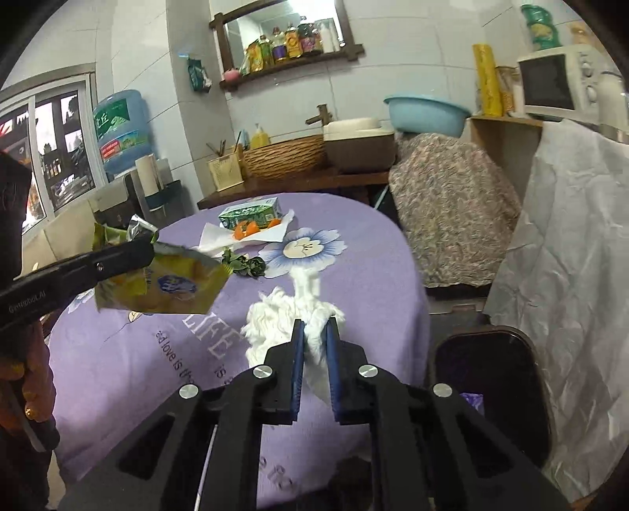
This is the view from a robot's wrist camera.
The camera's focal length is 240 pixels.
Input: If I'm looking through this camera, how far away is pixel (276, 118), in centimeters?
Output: About 109.4 centimeters from the camera.
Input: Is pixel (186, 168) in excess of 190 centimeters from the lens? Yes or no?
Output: No
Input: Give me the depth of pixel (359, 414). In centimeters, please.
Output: The camera is 6.4 centimeters from pixel (359, 414).
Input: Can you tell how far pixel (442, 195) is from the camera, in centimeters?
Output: Maybe 68.5 centimeters.
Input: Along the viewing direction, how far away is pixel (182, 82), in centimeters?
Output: Looks like 73.3 centimeters.
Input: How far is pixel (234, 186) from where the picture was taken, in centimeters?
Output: That's 102.5 centimeters.
